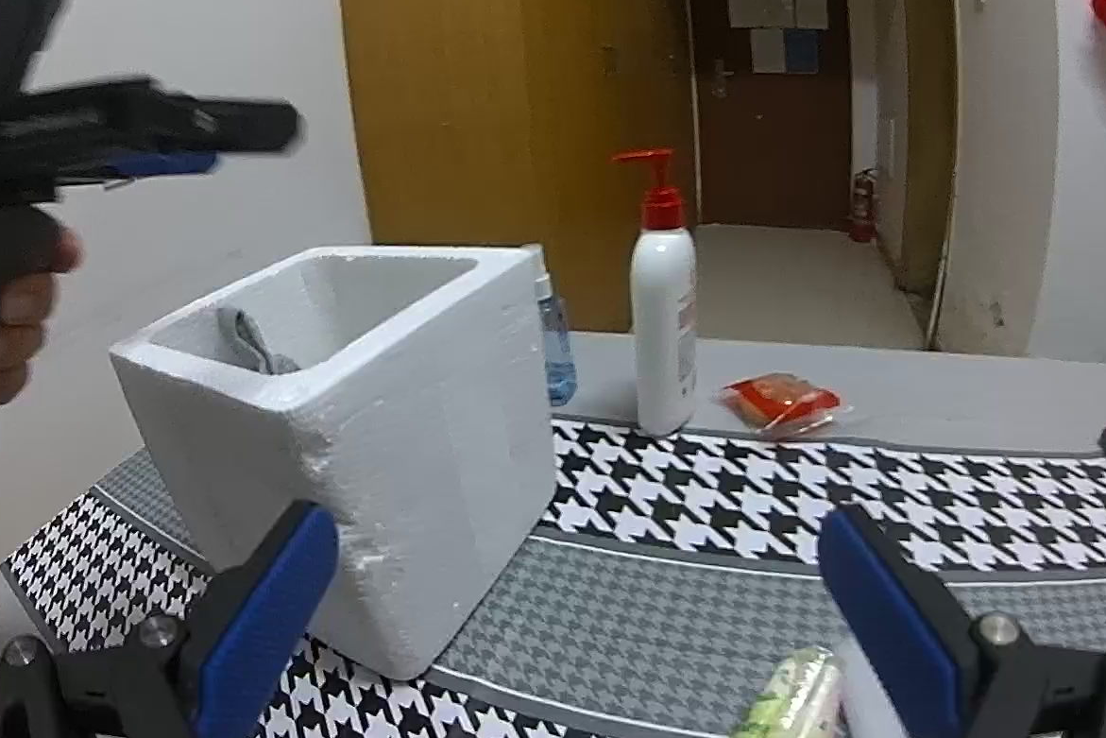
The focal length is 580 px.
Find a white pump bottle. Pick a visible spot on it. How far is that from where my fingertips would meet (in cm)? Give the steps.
Where the fingertips would meet: pixel (581, 498), depth: about 12.9 cm
White pump bottle: pixel (662, 318), depth: about 37.9 cm
Ahead = object depth - fingertip depth = 37.9 - 12.9 = 25.0 cm
Right of the fingertips: about 5.6 cm
Down from the fingertips: about -4.9 cm
Straight-line distance = sqrt(ahead^2 + right^2 + down^2) = sqrt(25.0^2 + 5.6^2 + (-4.9)^2) = 26.1 cm
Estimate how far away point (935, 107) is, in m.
2.119
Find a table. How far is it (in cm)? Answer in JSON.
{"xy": [908, 386], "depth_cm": 43.9}
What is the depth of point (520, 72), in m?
1.361
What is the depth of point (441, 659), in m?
0.254
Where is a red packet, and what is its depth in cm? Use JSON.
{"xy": [782, 400], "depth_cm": 40.1}
